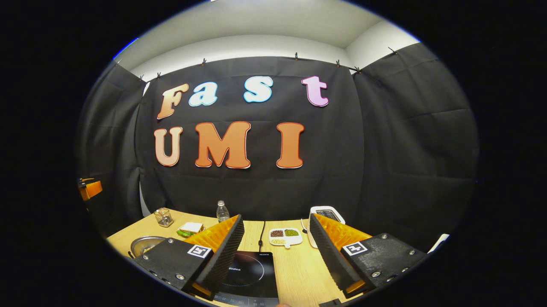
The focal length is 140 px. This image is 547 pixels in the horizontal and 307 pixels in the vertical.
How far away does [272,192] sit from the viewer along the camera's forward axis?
0.816 meters

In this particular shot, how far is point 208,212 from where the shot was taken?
79.4 centimetres

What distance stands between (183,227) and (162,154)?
618 millimetres

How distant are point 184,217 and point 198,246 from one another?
35.65 inches

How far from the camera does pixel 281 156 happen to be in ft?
2.677

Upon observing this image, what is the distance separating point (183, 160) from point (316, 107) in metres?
0.978

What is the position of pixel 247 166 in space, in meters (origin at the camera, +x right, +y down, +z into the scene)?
(-0.163, 0.065, 0.797)

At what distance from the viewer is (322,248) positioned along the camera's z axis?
88mm

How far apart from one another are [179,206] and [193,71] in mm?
1246

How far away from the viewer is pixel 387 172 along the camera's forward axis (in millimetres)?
656

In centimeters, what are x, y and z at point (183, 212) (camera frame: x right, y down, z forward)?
(-65.0, 45.7, 74.1)

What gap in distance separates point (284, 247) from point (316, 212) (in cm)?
22.7

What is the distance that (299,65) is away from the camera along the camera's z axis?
0.844 meters

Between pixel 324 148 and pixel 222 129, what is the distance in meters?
0.653

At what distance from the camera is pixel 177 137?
30.28 inches

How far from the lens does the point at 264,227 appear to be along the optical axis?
65.7 centimetres

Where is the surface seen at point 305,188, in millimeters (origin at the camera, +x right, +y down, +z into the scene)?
(196, 227, 823)

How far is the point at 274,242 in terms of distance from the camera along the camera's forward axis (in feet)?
1.627
